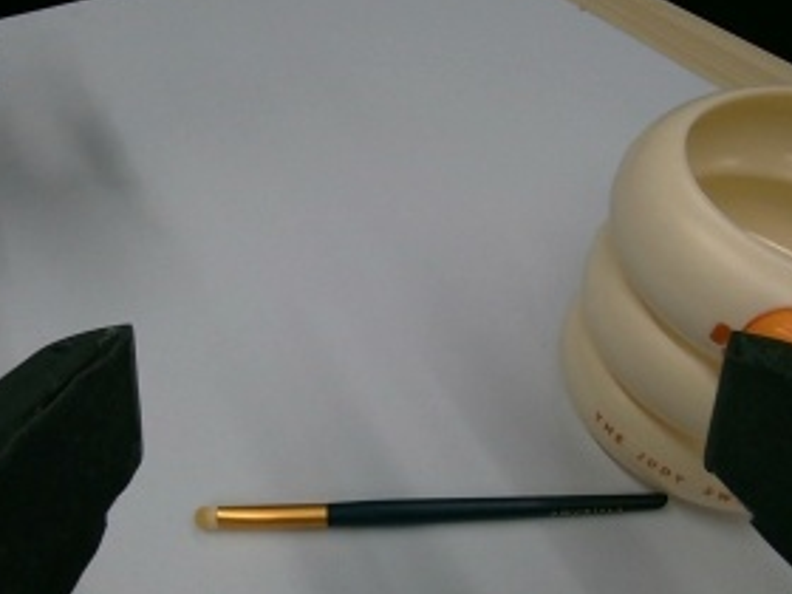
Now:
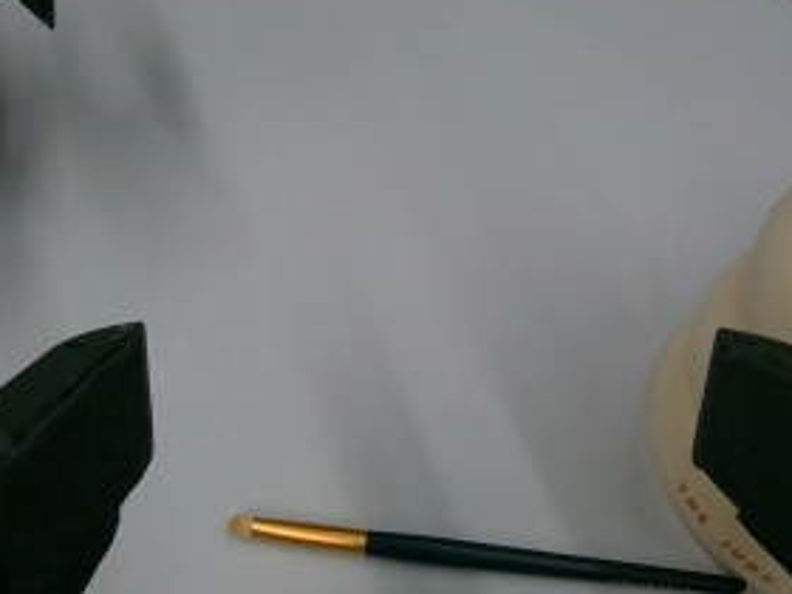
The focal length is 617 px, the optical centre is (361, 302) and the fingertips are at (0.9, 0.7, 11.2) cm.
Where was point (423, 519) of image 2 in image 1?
[375, 487]
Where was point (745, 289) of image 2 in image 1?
[617, 254]
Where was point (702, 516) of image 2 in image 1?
[618, 437]
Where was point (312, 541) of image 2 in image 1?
[277, 520]
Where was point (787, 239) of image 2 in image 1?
[636, 204]
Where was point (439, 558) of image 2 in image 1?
[398, 518]
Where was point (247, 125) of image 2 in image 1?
[177, 175]
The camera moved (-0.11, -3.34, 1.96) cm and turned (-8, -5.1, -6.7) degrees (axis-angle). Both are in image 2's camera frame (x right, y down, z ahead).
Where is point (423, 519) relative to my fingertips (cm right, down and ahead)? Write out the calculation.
Same point in image 1: (375, 487)
Lens distortion: small
Without the rotation = (375, 487) rotated by (8, 5.1, 6.7) degrees = (413, 401)
Parallax in y = 401 - 519 = -118 px
Pixels from centre = 401 - 302 = 99 px
Depth = (focal length × move down - pixels from centre × move ahead) / parallax = (617 × (-3.34) - 99 × 1.96) / (-118) = (-2060.78 - 194.04) / (-118) = -2254.82 / (-118) = 19.1 cm
Right of the camera = (x - centre x) × depth / focal length = (423 - 361) × 19.1 / 617 = 1.9 cm
Down from the camera = (y - centre y) × depth / focal length = (519 - 302) × 19.1 / 617 = 6.7 cm
Offset = (right, down, depth) - fingertips = (1.9, 6.7, 19.1) - (0.9, 0.7, 11.2) = (1.0, 6.0, 7.9) cm
Between the fingers? no
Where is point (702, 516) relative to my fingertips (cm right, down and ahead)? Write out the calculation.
Same point in image 1: (618, 437)
Lens distortion: small
Without the rotation = (618, 437) rotated by (8, 5.1, 6.7) degrees = (665, 385)
Parallax in y = 385 - 516 = -131 px
Pixels from centre = 385 - 302 = 83 px
Depth = (focal length × move down - pixels from centre × move ahead) / parallax = (617 × (-3.34) - 83 × 1.96) / (-131) = (-2060.78 - 162.68) / (-131) = -2223.46 / (-131) = 17.0 cm
Right of the camera ≈ 9.6 cm
Down from the camera ≈ 5.9 cm
Offset = (right, down, depth) - fingertips = (9.6, 5.9, 17.0) - (0.9, 0.7, 11.2) = (8.7, 5.2, 5.8) cm
Between the fingers? no
